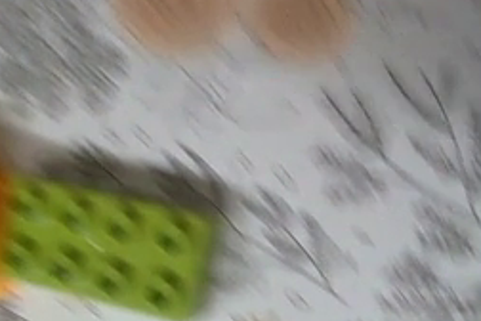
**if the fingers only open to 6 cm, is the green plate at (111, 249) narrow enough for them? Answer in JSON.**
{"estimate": true}

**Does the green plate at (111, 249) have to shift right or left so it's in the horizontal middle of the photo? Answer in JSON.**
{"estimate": "right"}

